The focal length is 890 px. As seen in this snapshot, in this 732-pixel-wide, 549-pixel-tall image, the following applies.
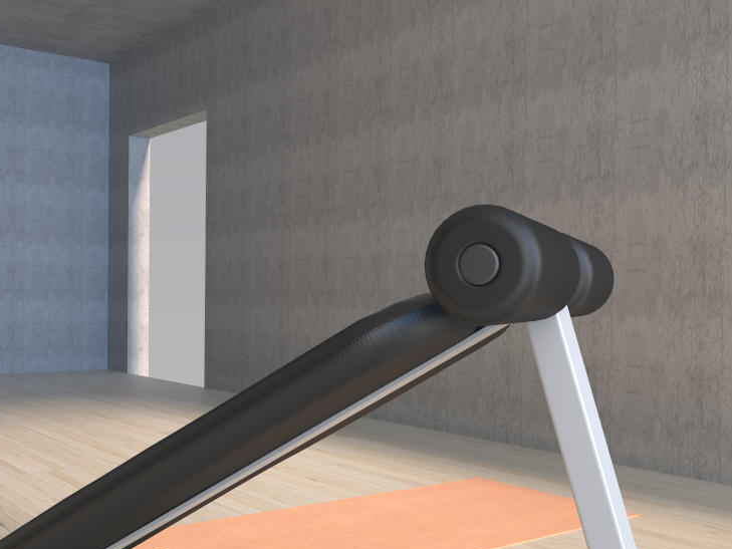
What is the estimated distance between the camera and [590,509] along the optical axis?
29.2 inches

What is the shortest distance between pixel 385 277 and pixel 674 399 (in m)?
1.89

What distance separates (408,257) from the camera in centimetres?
477

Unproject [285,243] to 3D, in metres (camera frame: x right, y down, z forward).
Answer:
(-0.52, -0.20, 5.74)

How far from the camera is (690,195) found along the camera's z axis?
3.44 metres

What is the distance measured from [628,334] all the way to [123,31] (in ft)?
16.8

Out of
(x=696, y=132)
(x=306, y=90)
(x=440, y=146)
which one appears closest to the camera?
(x=696, y=132)

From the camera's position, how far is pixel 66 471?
3.42 m

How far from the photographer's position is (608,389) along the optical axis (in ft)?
12.2

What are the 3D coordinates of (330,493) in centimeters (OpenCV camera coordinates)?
(-12, 76, 307)

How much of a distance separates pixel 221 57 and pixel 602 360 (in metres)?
3.92

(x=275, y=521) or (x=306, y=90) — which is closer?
(x=275, y=521)

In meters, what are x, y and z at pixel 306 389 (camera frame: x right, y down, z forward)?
(-0.05, 0.09, 0.68)

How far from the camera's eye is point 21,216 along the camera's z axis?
25.2 ft

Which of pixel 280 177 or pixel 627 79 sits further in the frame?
pixel 280 177

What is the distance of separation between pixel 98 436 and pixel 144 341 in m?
3.63

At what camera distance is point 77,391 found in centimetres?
620

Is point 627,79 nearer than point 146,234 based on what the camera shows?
Yes

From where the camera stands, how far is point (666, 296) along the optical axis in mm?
3506

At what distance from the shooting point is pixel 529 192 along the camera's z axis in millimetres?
4095

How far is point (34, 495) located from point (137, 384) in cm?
378

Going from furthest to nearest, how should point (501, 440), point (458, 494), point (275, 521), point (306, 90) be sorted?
point (306, 90), point (501, 440), point (458, 494), point (275, 521)

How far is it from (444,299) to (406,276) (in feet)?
13.7
